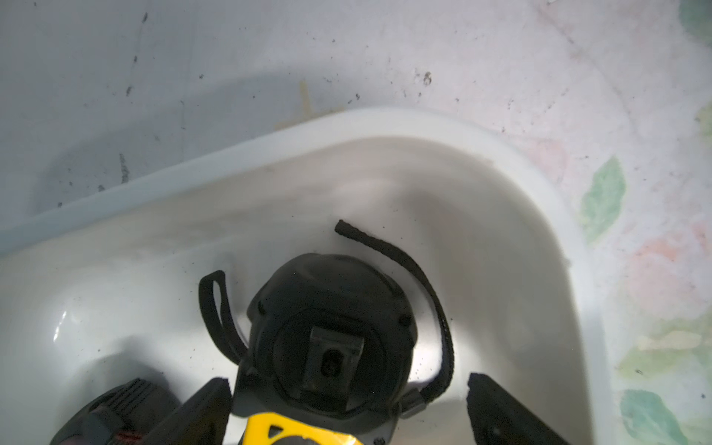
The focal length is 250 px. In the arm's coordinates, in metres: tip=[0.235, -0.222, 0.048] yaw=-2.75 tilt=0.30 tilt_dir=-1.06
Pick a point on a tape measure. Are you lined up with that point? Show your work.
Tape measure: at (328, 339)
Where the gripper would land: (347, 379)
Error right in the picture ≈ -0.006 m
Error up in the picture ≈ 0.021 m
Picture right, in the arm's axes = (cos(yaw), sin(yaw)) = (cos(-2.75), sin(-2.75)) = (-0.924, -0.382)
Picture up, in the arm's axes = (-sin(yaw), cos(yaw)) = (0.382, -0.924)
Move = error right * picture right + error up * picture up = -0.006 * (-0.924, -0.382) + 0.021 * (0.382, -0.924) = (0.014, -0.017) m
Goal = tip + move = (0.235, -0.222) + (0.014, -0.017) = (0.249, -0.239) m
Length of the move = sqrt(0.014^2 + (-0.017)^2) = 0.022 m
Lined up (within 0.02 m)? 0.022 >= 0.02, so no
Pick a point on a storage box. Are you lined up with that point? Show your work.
Storage box: at (539, 216)
Where the gripper would land: (347, 379)
Error right in the picture ≈ 0.043 m
Error up in the picture ≈ 0.061 m
Picture right, in the arm's axes = (cos(yaw), sin(yaw)) = (cos(-2.75), sin(-2.75)) = (-0.924, -0.382)
Picture up, in the arm's axes = (-sin(yaw), cos(yaw)) = (0.382, -0.924)
Move = error right * picture right + error up * picture up = 0.043 * (-0.924, -0.382) + 0.061 * (0.382, -0.924) = (-0.016, -0.073) m
Goal = tip + move = (0.235, -0.222) + (-0.016, -0.073) = (0.219, -0.295) m
Length of the move = sqrt((-0.016)^2 + (-0.073)^2) = 0.075 m
Lined up (within 0.02 m)? 0.075 >= 0.02, so no
